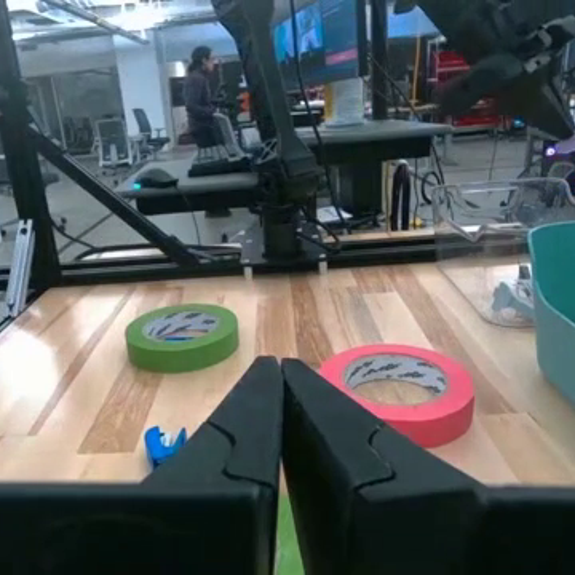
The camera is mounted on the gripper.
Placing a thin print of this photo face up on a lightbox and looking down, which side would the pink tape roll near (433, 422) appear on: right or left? right
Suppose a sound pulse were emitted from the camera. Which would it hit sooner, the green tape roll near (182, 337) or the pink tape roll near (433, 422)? the pink tape roll
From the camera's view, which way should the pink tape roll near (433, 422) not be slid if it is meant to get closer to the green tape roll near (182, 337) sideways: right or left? right
